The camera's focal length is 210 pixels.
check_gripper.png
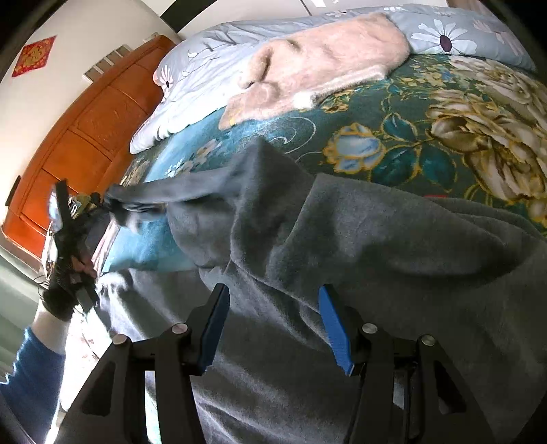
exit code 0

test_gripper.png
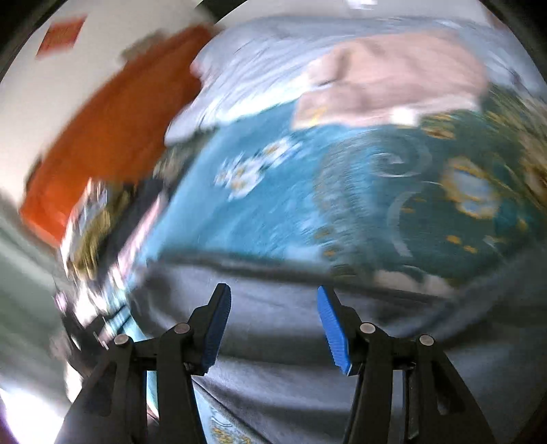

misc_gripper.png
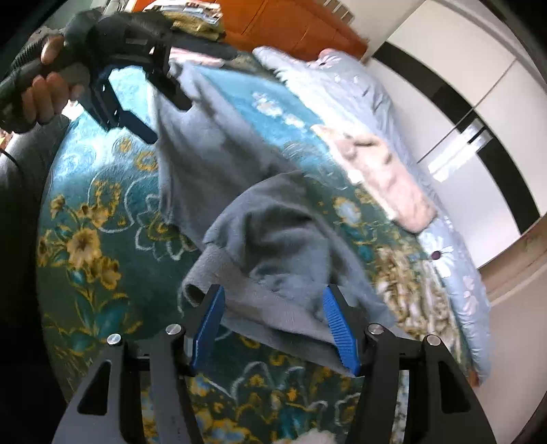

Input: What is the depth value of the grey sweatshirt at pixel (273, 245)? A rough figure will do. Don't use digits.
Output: One hundred eighty-nine millimetres.
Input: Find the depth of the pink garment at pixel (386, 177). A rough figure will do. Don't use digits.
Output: Five hundred fifty-nine millimetres.
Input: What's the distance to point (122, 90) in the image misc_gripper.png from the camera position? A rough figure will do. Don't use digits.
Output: Two hundred seventy-seven millimetres.
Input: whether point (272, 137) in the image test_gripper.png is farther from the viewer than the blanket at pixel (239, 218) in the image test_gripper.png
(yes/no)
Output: Yes.
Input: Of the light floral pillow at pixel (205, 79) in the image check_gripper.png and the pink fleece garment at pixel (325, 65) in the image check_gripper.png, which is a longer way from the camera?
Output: The light floral pillow.
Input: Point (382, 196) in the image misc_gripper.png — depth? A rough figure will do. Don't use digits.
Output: Four hundred ninety-seven millimetres.
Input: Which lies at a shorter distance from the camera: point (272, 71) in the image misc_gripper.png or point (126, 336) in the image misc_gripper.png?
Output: Point (126, 336) in the image misc_gripper.png.
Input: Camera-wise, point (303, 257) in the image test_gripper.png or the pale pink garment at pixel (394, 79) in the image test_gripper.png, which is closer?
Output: Point (303, 257) in the image test_gripper.png.
